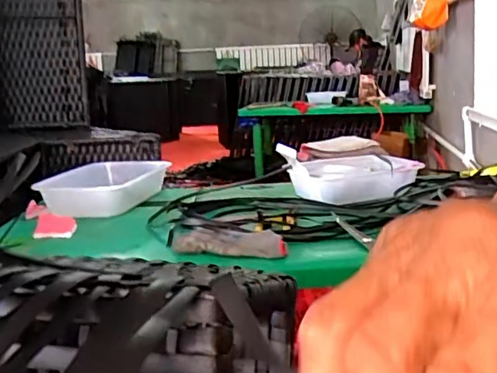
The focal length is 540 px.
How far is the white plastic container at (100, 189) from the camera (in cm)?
123.5
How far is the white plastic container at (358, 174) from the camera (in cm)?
124.0
